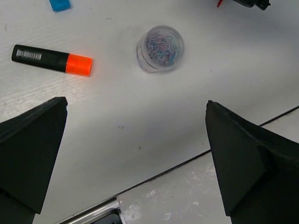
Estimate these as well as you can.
open gripper how much for the orange-capped highlighter located at (52, 59)?
=> That'd be about 2.6 cm.
The orange-capped highlighter located at (52, 59) — how long is it?
=> About 10.6 cm, I think.
Tell me the distance from the viewpoint to the orange-capped highlighter located at (52, 59).
=> Roughly 34.4 cm from the viewpoint.
